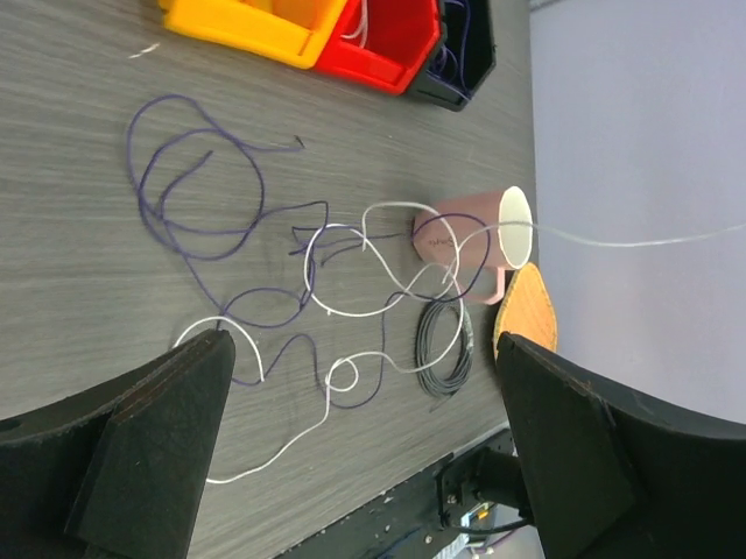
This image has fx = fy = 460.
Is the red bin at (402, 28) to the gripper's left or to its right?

Right.

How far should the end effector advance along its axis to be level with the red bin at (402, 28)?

Approximately 15.2in.

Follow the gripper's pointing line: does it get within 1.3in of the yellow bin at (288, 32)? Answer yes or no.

No.

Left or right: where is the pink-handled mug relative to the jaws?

Right.

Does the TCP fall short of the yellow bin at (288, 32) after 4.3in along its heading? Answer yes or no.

Yes.

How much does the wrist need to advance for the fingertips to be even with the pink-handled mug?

Approximately 9.8in.

